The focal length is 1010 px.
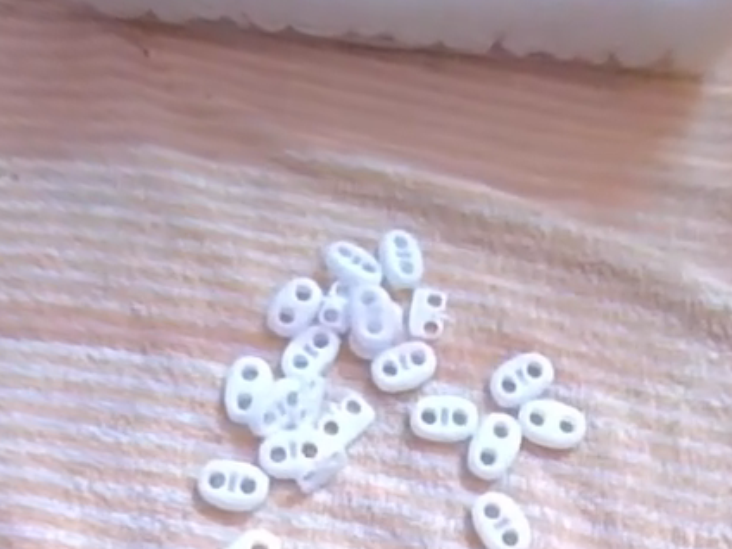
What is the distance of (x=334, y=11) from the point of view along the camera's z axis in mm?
362

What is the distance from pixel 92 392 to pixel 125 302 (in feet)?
0.110

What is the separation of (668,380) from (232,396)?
0.493ft

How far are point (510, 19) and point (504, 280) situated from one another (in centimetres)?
9.5

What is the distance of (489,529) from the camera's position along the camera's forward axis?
12.65 inches

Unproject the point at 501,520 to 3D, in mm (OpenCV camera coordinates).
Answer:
(43, 79, 322)

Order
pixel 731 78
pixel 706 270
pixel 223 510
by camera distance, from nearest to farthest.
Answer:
pixel 223 510 → pixel 706 270 → pixel 731 78

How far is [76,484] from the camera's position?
33.0 cm

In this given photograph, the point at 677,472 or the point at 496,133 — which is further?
the point at 496,133

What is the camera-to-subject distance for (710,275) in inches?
14.07

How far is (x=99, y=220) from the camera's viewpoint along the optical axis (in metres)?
0.369

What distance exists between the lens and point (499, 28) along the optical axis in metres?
0.369

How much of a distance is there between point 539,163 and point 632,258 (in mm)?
54

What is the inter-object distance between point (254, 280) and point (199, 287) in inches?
0.77

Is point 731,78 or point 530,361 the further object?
point 731,78

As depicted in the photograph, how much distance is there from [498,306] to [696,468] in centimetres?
8.6

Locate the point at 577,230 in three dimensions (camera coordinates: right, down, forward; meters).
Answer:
(0.076, -0.016, 0.360)

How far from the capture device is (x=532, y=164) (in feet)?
1.264

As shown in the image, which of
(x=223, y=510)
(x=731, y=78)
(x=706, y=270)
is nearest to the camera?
(x=223, y=510)

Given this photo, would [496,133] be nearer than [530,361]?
No

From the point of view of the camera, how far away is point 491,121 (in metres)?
0.393

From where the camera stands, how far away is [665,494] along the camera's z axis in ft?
1.090

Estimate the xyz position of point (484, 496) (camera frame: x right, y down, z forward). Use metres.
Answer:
(0.038, 0.072, 0.326)
